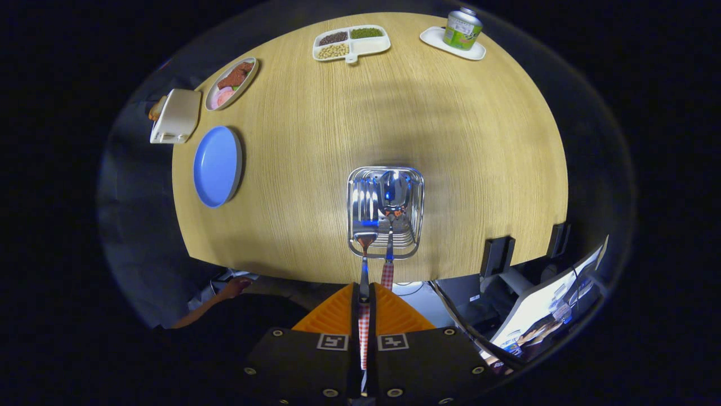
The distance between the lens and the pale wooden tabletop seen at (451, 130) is 24 cm.
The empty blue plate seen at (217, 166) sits 32 cm from the camera.
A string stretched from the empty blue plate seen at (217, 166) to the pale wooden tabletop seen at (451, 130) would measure 49 cm.
